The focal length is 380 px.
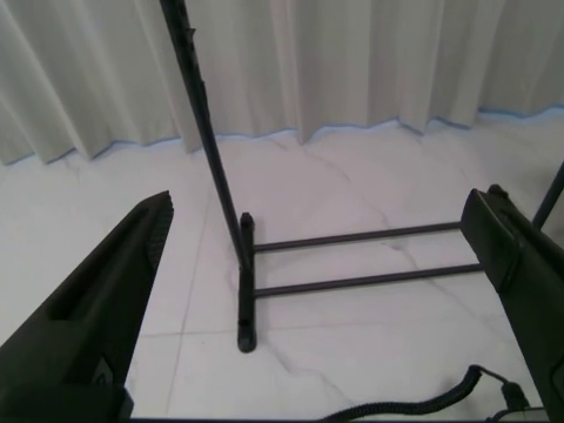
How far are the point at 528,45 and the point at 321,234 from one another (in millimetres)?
928

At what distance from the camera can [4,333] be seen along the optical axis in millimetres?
907

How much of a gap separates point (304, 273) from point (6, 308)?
76.7 cm

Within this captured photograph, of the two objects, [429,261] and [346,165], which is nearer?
[429,261]

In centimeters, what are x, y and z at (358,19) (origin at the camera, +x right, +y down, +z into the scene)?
(23.9, -59.3, 116.1)

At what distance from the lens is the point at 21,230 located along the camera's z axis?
3.845ft

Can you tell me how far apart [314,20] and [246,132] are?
1.503ft

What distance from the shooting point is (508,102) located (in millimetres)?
1356

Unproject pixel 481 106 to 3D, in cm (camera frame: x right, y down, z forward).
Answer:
(74.6, -39.3, 139.9)

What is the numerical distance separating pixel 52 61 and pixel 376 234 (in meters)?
1.153

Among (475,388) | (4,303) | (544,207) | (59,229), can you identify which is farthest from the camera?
(59,229)

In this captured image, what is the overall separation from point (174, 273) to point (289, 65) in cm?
74.1

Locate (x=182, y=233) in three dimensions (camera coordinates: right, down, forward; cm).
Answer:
(-28.7, 6.4, 110.7)

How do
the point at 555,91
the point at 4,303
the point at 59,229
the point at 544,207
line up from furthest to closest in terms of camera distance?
1. the point at 555,91
2. the point at 59,229
3. the point at 4,303
4. the point at 544,207

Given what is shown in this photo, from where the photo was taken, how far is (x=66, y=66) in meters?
1.249

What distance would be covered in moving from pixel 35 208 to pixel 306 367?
3.393 feet

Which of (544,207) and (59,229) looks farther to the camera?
(59,229)

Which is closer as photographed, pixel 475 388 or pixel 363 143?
pixel 475 388

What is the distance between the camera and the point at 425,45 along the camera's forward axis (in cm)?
117.5

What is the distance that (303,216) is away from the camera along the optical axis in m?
1.108

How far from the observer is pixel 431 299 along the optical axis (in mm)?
867

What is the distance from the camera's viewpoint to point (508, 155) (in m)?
1.230

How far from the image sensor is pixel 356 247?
3.280ft
